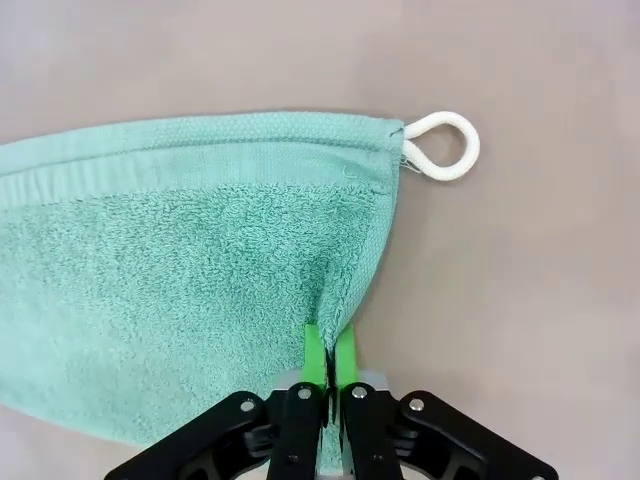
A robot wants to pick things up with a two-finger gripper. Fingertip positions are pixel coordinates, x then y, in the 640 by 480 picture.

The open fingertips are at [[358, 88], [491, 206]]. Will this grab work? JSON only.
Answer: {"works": true}

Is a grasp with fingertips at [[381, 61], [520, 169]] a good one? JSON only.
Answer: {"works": false, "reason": "slips"}

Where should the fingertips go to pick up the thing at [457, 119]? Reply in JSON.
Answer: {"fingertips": [[360, 130], [501, 153]]}

